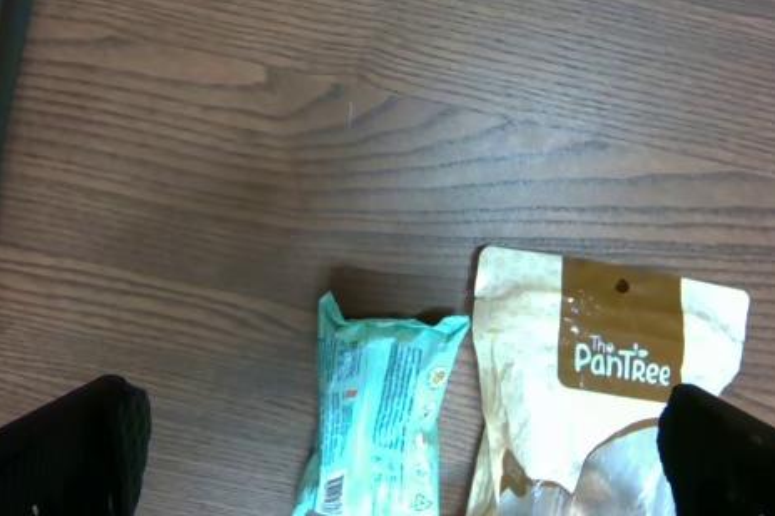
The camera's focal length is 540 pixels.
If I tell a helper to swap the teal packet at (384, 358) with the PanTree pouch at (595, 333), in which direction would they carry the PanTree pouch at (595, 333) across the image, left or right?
left

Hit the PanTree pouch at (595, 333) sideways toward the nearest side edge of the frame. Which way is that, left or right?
right

